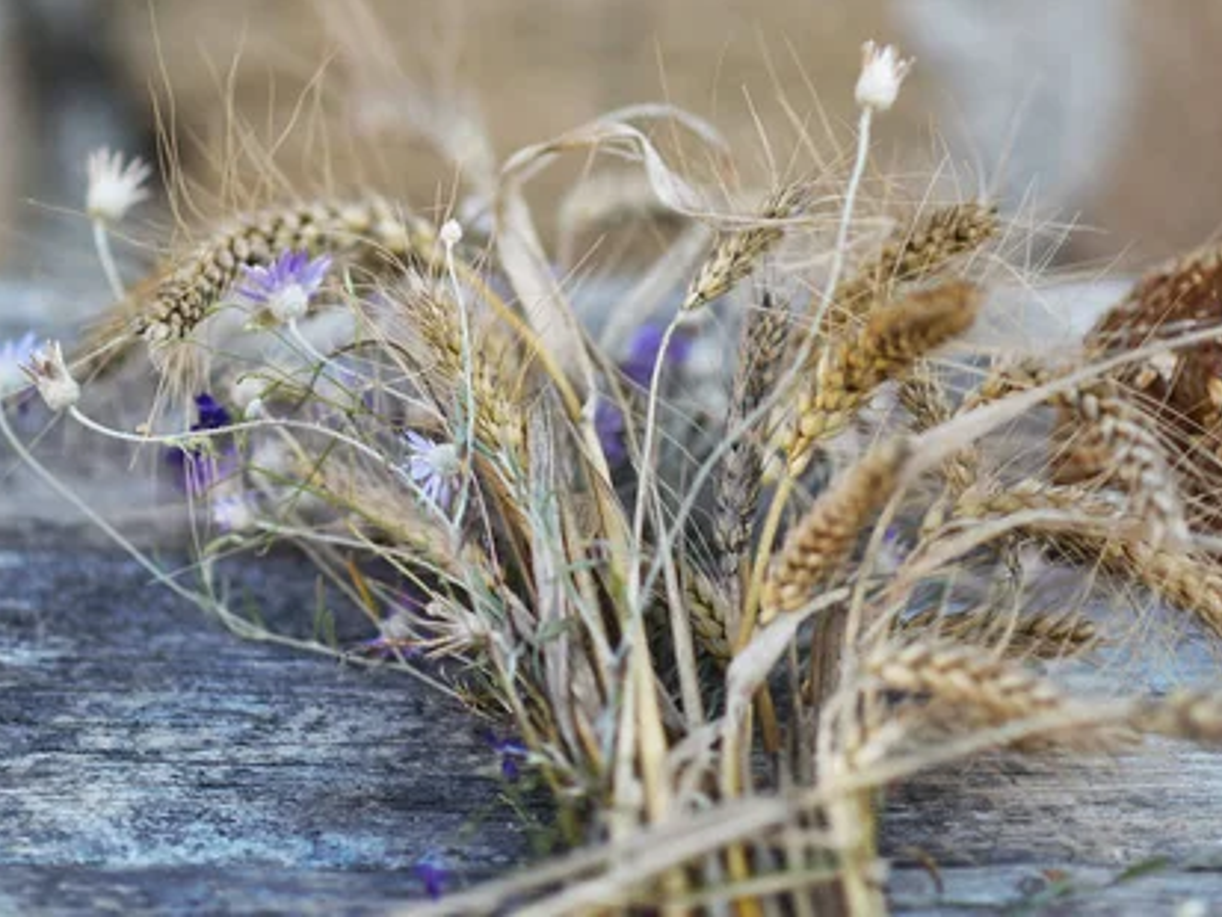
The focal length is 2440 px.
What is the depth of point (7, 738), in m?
0.48
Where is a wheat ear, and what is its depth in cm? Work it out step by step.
Position in the image: (255, 246)
Endpoints: (93, 332), (418, 217)
Size in the image = √((418 − 93)² + (332 − 217)²) = 345 px
Real size ≈ 6.9 cm
Distance = focal length × real size / size in the image = 2440 × 6.9 / 345 = 48.8 cm
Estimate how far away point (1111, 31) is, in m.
0.83
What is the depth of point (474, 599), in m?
0.46
